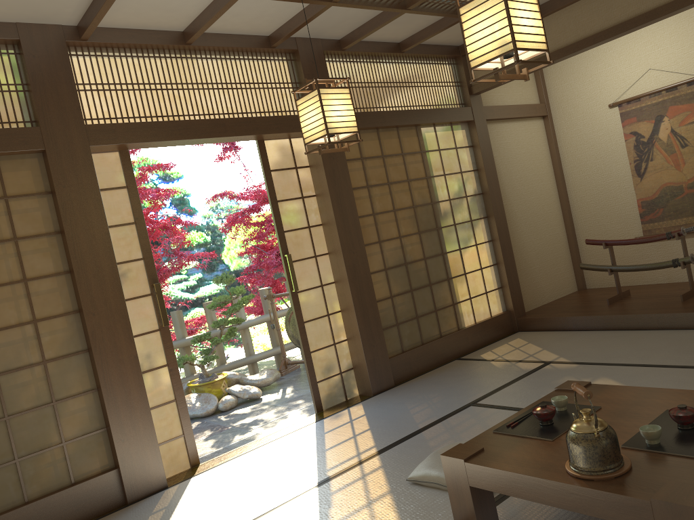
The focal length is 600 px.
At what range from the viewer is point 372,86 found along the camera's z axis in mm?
5440

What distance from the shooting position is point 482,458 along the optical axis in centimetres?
240

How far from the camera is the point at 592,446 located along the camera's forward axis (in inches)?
80.0

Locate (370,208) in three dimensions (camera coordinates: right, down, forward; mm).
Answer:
(205, -456, 5281)

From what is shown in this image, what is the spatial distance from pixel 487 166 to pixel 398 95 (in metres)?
1.26

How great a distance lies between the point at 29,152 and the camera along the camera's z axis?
3.62m

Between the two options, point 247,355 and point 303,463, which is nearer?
point 303,463

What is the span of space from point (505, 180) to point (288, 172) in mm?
2701

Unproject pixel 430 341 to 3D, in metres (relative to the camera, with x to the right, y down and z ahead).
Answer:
(0.77, 0.75, 5.54)

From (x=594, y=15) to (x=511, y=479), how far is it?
4.33 m

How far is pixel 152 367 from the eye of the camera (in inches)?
160

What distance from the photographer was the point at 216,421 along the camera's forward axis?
18.5 feet

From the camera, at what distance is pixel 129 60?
161 inches

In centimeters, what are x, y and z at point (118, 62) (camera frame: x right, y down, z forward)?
(-154, -133, 403)

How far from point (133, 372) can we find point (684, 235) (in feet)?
15.8

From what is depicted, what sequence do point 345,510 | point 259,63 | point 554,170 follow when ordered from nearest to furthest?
point 345,510 < point 259,63 < point 554,170

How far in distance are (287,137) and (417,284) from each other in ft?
5.83

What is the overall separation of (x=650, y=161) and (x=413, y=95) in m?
2.64

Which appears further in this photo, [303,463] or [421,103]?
[421,103]

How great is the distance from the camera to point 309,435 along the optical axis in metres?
4.27

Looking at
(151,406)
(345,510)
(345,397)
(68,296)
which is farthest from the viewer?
(345,397)

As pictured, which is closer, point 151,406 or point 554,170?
point 151,406

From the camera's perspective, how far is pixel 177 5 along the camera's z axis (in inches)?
150
